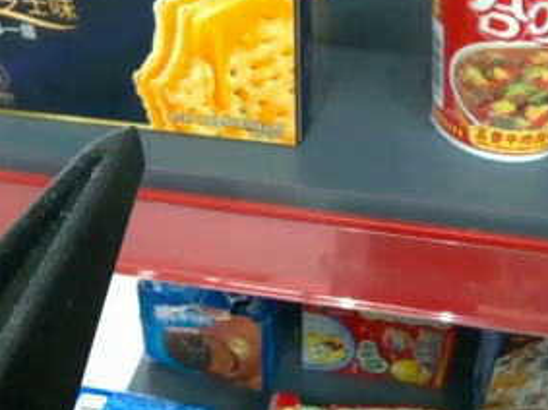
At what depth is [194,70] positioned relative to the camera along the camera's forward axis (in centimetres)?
33.3

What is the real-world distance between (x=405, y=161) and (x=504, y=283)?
0.259 ft

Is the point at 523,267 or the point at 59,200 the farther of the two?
the point at 523,267

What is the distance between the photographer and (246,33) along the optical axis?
31.2 centimetres

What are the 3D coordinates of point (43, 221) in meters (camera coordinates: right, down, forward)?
(-0.036, 0.003, 0.102)

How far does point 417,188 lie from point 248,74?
10.4 cm

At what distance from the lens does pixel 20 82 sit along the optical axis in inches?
14.75

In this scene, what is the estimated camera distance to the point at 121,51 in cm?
34.0

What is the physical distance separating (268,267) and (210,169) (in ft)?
0.196

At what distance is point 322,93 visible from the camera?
373mm

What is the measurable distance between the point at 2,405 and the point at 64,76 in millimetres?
310

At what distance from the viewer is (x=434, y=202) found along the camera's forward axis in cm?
30.2

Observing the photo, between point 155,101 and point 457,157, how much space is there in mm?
166

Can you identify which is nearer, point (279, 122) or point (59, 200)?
point (59, 200)

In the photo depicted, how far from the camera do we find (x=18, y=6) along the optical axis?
34.4cm

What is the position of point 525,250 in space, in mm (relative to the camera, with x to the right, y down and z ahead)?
(120, 22, 291)

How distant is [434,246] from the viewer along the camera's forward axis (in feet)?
0.993

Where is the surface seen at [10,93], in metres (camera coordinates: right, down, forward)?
(-0.152, -0.065, 0.382)

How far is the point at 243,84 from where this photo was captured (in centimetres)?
32.9

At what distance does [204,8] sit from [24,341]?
254 millimetres

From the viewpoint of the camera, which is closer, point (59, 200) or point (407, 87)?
point (59, 200)
